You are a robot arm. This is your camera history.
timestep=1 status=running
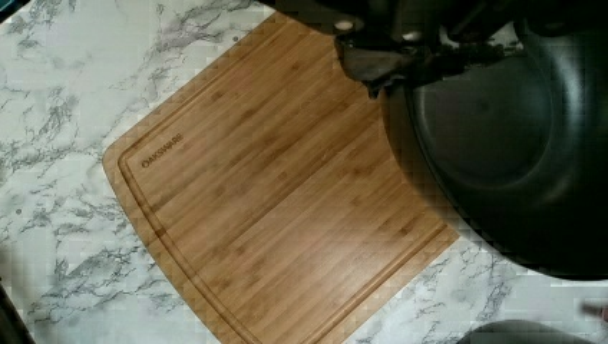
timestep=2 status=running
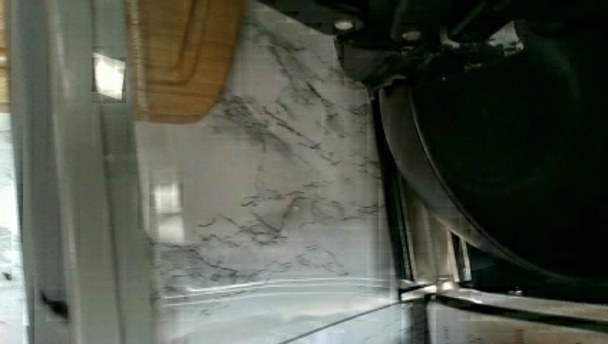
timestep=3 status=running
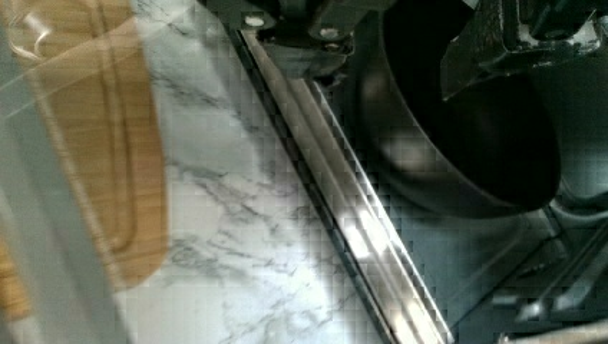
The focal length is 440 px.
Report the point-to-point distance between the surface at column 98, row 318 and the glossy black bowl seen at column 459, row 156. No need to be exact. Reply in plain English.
Close to 0.27 m.

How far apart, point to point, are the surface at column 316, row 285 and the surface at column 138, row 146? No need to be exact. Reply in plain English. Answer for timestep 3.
I get 0.13 m.

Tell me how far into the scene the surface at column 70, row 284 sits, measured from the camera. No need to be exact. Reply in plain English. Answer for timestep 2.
The surface at column 70, row 284 sits about 0.14 m away.

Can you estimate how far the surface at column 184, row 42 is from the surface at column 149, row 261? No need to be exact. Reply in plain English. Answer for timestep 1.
Around 0.24 m, point to point.

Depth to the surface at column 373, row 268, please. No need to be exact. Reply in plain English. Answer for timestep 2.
It's about 0.27 m away.

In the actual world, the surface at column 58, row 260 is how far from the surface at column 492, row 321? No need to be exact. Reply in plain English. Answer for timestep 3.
I get 0.22 m.

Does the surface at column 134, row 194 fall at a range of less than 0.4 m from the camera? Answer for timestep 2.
Yes

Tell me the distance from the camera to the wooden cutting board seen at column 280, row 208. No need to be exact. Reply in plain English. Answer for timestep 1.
Roughly 0.43 m.

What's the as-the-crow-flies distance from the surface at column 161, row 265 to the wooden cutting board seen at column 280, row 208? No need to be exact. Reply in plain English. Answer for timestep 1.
Estimated: 0.13 m.

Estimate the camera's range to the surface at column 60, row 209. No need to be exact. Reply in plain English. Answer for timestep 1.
That's 0.46 m.

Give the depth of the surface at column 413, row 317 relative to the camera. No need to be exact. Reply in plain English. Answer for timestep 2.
Looks like 0.26 m.

